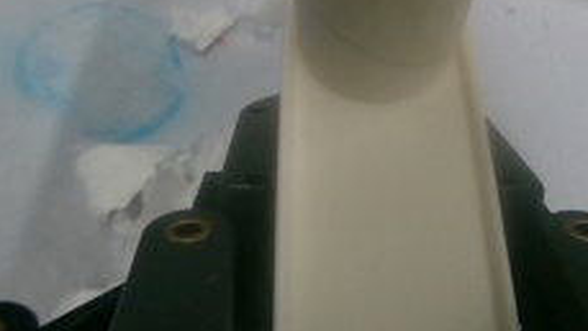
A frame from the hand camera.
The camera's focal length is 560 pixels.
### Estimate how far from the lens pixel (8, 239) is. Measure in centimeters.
14.0 cm

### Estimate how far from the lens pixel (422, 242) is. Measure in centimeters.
7.5 cm

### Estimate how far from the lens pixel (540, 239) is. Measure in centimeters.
7.3 cm

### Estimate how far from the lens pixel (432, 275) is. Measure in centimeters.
7.3 cm

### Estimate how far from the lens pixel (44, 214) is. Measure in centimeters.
14.4 cm

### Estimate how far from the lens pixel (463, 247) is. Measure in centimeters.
7.4 cm

